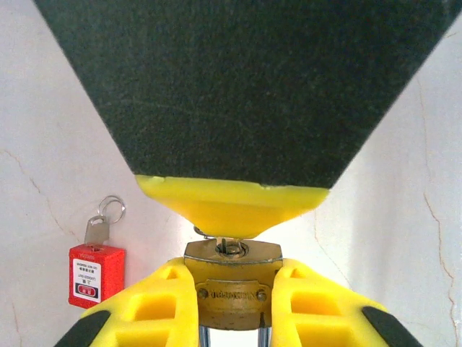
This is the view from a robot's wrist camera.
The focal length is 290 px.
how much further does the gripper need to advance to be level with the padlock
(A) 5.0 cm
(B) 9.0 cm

(B)

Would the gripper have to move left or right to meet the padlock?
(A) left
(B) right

(A)

